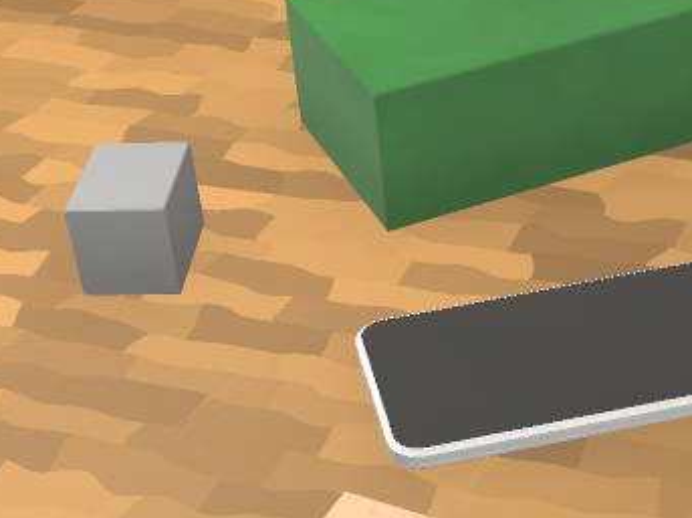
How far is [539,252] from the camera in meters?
0.573

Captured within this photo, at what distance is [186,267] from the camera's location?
0.582 metres

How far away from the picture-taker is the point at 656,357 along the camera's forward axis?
503 mm

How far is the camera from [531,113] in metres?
0.590

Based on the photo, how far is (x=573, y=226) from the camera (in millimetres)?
584

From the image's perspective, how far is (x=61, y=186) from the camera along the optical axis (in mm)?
645

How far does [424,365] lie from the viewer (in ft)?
1.677

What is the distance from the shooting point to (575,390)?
0.493 m

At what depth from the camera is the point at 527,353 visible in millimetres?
511
